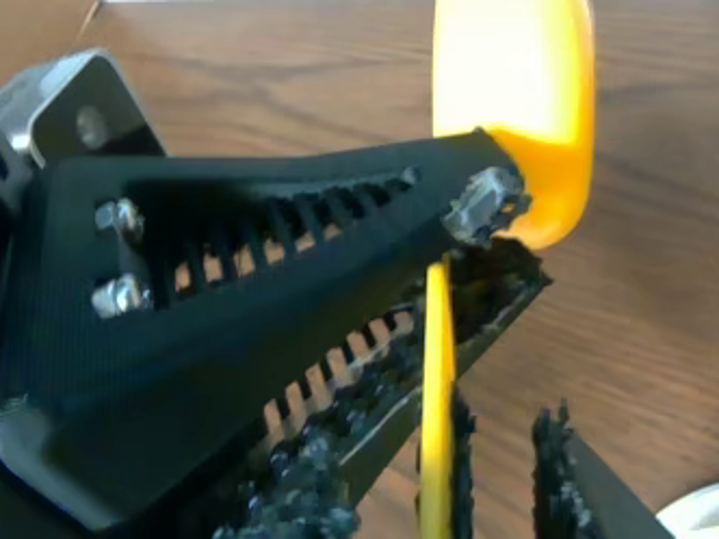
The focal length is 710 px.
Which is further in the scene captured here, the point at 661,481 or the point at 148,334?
the point at 661,481

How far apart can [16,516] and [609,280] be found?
0.339 metres

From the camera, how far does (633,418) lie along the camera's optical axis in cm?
33.0

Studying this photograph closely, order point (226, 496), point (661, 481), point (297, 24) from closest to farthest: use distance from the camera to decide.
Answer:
point (226, 496), point (661, 481), point (297, 24)

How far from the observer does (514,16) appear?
0.125 meters

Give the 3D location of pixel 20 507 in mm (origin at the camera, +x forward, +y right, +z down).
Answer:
(73, -33, 24)

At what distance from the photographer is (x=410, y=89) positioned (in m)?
0.504

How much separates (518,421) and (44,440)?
316 millimetres

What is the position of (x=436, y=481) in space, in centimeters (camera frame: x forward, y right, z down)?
(8.7, 1.0, 2.6)

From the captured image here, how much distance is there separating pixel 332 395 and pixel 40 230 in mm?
49

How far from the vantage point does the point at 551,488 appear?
7.9cm

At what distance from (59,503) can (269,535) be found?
22 mm

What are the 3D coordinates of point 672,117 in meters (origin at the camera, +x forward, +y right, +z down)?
(0.387, 0.180, -0.087)

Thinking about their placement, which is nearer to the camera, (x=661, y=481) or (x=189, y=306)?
(x=189, y=306)

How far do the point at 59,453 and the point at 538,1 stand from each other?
10.5cm

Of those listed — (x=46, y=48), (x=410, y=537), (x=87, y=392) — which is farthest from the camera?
(x=46, y=48)

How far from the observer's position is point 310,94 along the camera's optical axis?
0.559 m

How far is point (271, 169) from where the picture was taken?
0.117 metres

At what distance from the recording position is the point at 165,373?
78 millimetres

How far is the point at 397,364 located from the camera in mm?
115

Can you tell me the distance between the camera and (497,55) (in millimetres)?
126

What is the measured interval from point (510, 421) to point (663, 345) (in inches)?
3.40

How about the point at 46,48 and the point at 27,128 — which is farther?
the point at 46,48
